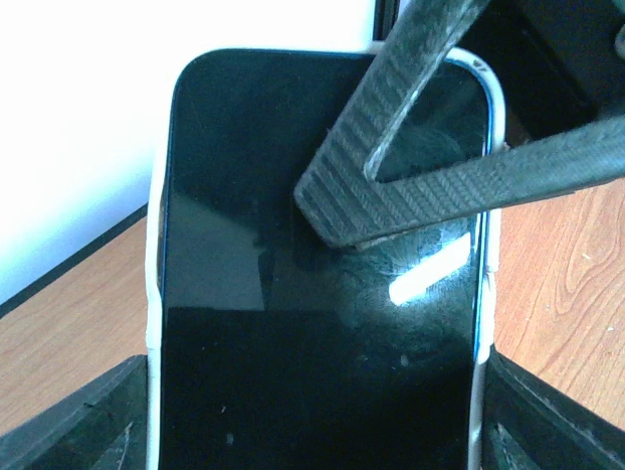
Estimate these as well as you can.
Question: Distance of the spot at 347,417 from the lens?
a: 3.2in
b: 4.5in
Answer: a

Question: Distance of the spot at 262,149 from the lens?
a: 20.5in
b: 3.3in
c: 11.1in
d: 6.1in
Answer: b

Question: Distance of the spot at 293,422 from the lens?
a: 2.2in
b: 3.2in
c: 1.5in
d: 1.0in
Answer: b

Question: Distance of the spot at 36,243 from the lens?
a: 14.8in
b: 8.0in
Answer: a

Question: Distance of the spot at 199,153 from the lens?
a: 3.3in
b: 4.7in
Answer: a

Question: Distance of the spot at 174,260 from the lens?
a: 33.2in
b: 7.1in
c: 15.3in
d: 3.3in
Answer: d

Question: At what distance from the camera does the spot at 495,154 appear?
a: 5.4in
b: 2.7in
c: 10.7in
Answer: b

